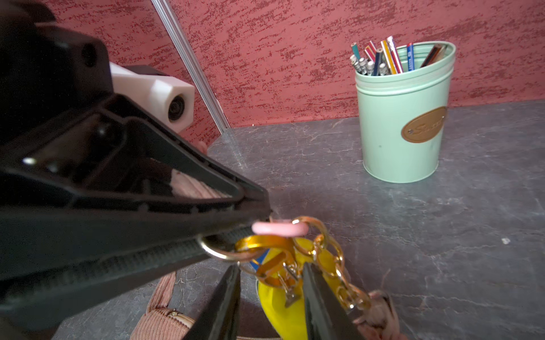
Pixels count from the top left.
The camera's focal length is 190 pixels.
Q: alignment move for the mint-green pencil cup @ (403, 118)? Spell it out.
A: Sixteen centimetres to the right, then three centimetres up
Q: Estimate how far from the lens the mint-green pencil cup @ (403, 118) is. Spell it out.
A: Twenty-four centimetres
